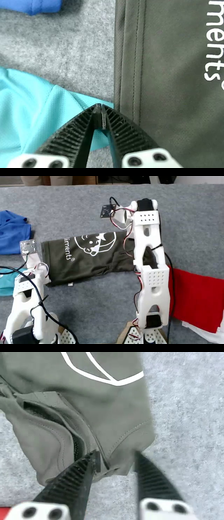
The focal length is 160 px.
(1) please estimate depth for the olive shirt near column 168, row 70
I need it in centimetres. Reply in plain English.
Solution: Depth: 12.8 cm.
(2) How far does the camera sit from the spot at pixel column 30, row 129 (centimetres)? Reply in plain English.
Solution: 11.9 cm from the camera.
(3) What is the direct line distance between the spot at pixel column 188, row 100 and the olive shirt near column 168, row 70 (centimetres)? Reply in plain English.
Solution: 2.8 cm or so.
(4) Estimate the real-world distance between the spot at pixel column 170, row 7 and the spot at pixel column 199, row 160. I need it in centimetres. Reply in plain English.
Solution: I get 12.4 cm.
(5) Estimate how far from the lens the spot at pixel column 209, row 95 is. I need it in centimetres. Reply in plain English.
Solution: 12.5 cm or so.
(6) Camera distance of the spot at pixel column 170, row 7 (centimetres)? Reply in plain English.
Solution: Its depth is about 13.1 cm.
